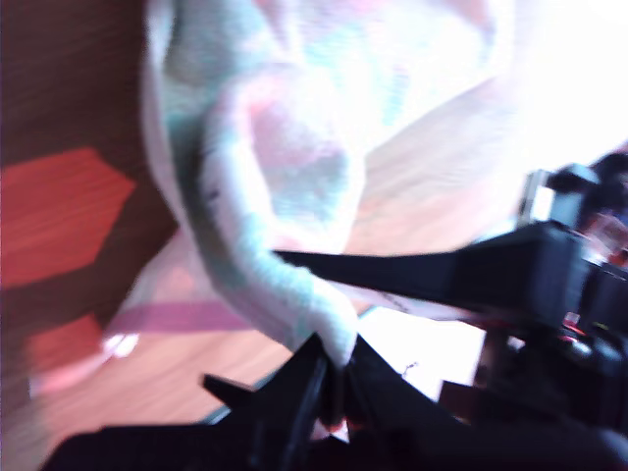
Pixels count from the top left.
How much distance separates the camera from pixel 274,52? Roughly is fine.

0.23 m.

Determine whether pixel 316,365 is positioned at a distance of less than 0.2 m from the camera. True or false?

True.

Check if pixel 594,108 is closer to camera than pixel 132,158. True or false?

False.

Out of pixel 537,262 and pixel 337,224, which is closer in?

Pixel 537,262.

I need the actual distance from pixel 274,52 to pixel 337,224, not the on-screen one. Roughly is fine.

0.11 m.

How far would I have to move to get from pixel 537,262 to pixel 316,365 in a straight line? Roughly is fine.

0.07 m.

